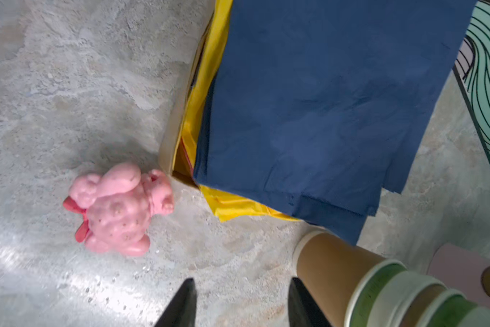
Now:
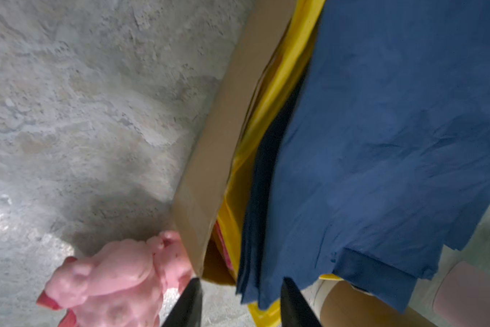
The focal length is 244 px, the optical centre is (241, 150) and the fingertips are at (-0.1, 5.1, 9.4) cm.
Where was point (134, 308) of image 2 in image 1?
[128, 206]
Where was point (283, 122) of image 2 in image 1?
[217, 71]
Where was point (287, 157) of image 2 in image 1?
[222, 92]
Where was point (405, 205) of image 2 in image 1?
[344, 154]
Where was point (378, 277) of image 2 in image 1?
[330, 216]
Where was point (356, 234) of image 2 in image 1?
[307, 180]
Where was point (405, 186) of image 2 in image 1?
[338, 138]
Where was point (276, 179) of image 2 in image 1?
[214, 104]
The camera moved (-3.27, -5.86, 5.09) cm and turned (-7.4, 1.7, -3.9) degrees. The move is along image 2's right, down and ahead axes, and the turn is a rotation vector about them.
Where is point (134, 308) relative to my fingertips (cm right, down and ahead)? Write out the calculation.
Same point in image 1: (128, 206)
Lens distortion: small
Without the rotation = (128, 206) rotated by (7.4, -1.7, 3.9) degrees = (119, 166)
Shift in y = 166 - 308 = -142 px
Pixels from centre = 166 - 150 = 16 px
Depth = (focal length × move down - pixels from centre × move ahead) / shift = (244 × (-5.86) - 16 × 5.09) / (-142) = (-1429.84 - 81.44) / (-142) = -1511.28 / (-142) = 10.6 cm
Right of the camera ≈ -4.7 cm
Down from the camera ≈ 6.4 cm
From the fingertips = (right, down, depth) - fingertips = (-4.7, 6.4, 10.6) - (-0.1, 5.1, 9.4) = (-4.6, 1.3, 1.2) cm
Would closing now pinch that exact spot? maybe
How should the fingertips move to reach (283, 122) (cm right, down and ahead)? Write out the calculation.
Same point in image 1: (217, 71)
Lens distortion: small
Without the rotation = (217, 71) rotated by (7.4, -1.7, 3.9) degrees = (215, 32)
Shift in y = 32 - 122 = -90 px
Pixels from centre = 32 - 150 = -118 px
Depth = (focal length × move down - pixels from centre × move ahead) / shift = (244 × (-5.86) - (-118) × 5.09) / (-90) = (-1429.84 - (-600.62)) / (-90) = -829.22 / (-90) = 9.2 cm
Right of the camera = (x - centre x) × depth / focal length = (283 - 241) × 9.2 / 244 = 1.6 cm
Down from the camera = (y - centre y) × depth / focal length = (122 - 150) × 9.2 / 244 = -1.1 cm
From the fingertips = (right, down, depth) - fingertips = (1.6, -1.1, 9.2) - (-0.1, 5.1, 9.4) = (1.7, -6.2, -0.2) cm
Would closing now pinch that exact spot? no
